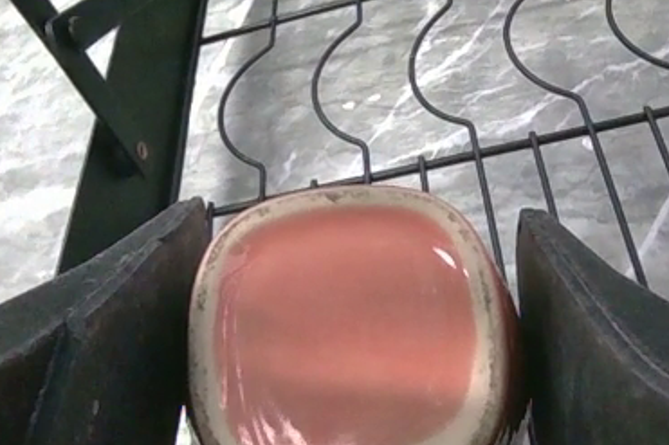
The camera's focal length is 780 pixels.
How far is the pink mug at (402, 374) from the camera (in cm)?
10.9
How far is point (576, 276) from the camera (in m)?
0.106
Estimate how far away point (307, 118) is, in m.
0.306
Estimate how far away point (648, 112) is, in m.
0.263
